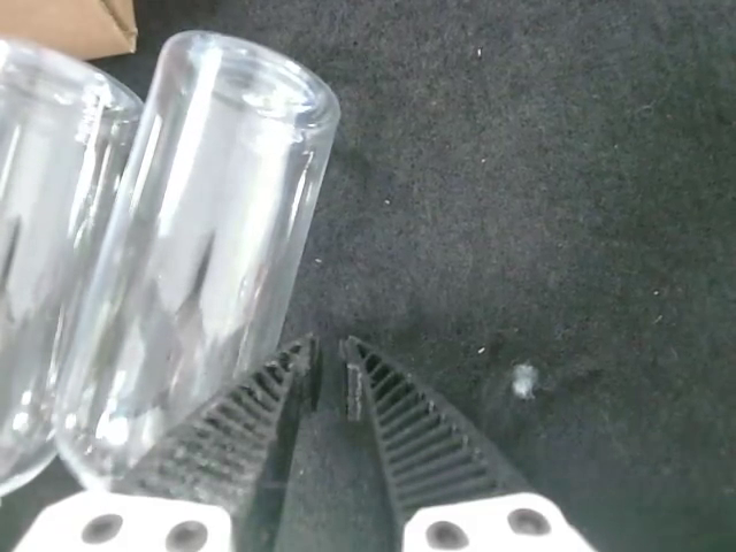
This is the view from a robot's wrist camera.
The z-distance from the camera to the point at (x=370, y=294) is 0.140 metres.
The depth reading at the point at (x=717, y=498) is 0.134 metres.
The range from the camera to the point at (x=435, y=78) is 0.144 metres.
